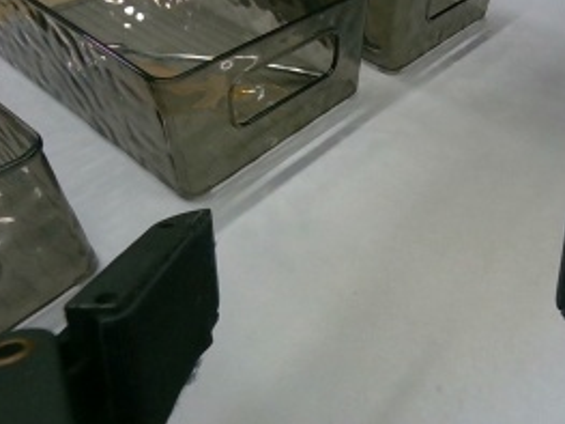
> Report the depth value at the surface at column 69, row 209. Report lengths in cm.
Approximately 20.8 cm.
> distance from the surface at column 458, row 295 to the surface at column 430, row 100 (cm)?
Approximately 16.1 cm.
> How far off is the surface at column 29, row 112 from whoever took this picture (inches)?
Approximately 12.5 in.
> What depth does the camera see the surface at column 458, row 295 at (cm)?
Approximately 21.6 cm.
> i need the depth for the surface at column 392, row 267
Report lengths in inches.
Approximately 9.0 in.
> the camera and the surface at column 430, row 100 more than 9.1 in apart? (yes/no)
Yes.
